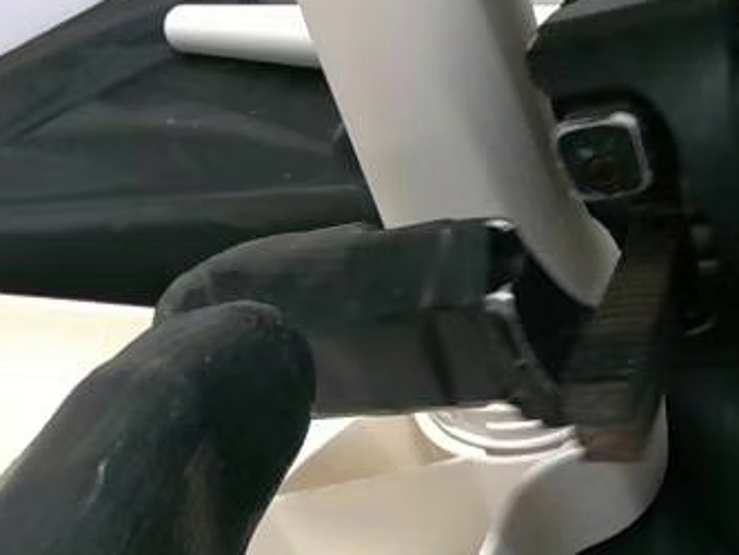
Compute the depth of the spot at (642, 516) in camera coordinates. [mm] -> 189
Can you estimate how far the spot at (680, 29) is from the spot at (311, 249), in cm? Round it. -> 5
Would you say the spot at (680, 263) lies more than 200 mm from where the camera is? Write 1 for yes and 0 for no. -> 0
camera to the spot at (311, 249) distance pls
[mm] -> 115
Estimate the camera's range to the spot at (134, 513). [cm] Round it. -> 6
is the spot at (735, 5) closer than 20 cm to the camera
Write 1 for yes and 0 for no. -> 1
